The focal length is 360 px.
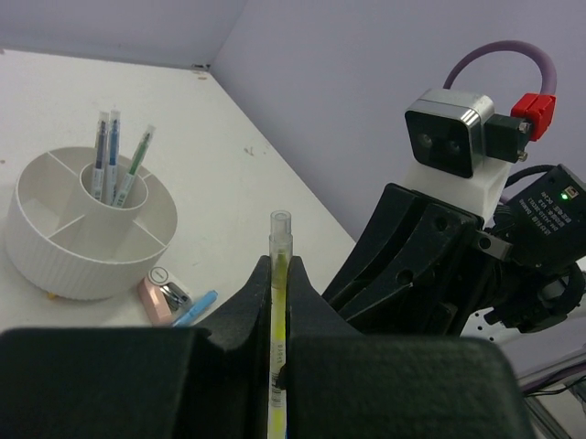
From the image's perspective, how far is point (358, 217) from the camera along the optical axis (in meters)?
0.837

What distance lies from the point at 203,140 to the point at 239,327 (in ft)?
2.171

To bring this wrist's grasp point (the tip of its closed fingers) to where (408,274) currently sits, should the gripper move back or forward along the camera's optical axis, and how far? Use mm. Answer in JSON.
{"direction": "forward", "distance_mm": 36}

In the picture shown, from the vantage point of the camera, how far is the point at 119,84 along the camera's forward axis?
635 mm

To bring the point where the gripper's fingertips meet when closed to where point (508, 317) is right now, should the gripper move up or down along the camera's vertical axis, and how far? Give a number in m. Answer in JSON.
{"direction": "down", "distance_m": 0.053}

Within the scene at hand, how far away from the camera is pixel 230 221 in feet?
1.946

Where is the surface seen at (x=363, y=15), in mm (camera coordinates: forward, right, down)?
(722, 133, -423)

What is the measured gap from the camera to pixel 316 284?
2.069 ft

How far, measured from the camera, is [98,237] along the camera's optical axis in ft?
1.139

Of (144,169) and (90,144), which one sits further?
(90,144)

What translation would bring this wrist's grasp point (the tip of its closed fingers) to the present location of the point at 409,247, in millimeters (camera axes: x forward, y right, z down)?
(41, 67, -11)

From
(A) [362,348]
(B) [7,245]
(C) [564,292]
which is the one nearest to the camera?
(A) [362,348]

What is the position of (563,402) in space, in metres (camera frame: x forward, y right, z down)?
(0.967, 0.725, 0.495)

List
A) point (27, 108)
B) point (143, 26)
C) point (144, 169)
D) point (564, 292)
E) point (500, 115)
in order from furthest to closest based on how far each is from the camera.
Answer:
point (143, 26) > point (27, 108) > point (144, 169) > point (564, 292) > point (500, 115)

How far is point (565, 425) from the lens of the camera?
0.891m

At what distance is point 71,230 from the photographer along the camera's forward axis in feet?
1.053

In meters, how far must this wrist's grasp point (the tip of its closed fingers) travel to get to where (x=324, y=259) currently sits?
0.549

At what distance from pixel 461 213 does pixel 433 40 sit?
615 mm

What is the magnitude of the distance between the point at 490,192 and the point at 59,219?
0.402 m

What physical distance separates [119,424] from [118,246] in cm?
38.9

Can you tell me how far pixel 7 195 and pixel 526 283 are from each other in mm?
516

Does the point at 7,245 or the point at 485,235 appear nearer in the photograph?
the point at 485,235

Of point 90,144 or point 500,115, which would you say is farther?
point 90,144

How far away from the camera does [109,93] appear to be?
603 mm

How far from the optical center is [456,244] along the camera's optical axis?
0.186m

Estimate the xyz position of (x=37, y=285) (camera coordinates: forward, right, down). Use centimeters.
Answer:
(33.3, -24.6, 6.0)

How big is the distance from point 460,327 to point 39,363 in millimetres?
204
